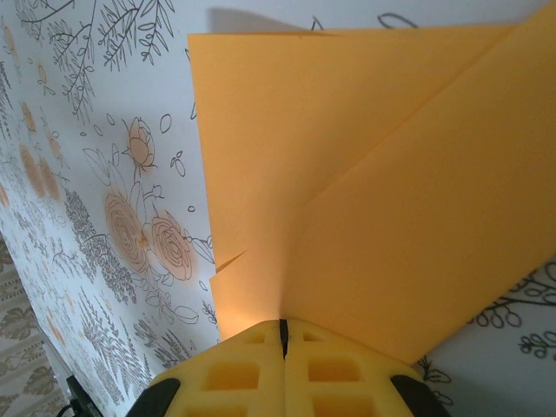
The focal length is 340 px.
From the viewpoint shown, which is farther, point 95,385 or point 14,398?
point 14,398

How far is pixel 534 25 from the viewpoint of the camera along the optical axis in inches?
1.60

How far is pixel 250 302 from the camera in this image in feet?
0.328

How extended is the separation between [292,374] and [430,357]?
2.8cm

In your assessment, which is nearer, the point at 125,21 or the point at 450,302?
the point at 450,302

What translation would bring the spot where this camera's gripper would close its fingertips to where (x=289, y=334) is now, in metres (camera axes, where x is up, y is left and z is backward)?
(0.006, -0.001, 0.013)

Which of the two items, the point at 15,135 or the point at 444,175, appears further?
the point at 15,135

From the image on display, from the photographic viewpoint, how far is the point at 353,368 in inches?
2.75

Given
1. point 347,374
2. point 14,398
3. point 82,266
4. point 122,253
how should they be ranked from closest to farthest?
1. point 347,374
2. point 122,253
3. point 82,266
4. point 14,398

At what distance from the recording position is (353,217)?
0.220 ft

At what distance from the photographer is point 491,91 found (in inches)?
1.79

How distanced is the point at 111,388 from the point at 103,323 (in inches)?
4.36

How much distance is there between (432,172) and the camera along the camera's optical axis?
54 millimetres

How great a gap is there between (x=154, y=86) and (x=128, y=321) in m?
0.155

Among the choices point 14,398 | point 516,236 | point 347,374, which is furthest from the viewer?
point 14,398

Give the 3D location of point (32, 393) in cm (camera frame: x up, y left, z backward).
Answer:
(-36.6, 49.1, -66.5)

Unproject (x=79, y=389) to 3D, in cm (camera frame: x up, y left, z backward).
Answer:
(-25.4, 28.2, -46.9)

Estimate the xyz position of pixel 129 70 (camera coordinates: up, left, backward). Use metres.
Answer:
(0.044, 0.048, -0.108)

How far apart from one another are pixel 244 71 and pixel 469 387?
3.03 inches

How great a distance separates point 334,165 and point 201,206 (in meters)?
0.052

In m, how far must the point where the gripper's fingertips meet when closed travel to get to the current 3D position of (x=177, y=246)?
0.054

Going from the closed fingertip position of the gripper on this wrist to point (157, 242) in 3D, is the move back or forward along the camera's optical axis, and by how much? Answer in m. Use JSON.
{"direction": "forward", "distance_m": 0.042}

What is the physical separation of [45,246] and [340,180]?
33.1 centimetres

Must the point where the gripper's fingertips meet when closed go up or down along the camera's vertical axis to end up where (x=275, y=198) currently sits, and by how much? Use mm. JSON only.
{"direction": "up", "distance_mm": 38}

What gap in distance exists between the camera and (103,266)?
19.9cm

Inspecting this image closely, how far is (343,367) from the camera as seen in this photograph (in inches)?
2.80

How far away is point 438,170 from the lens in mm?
53
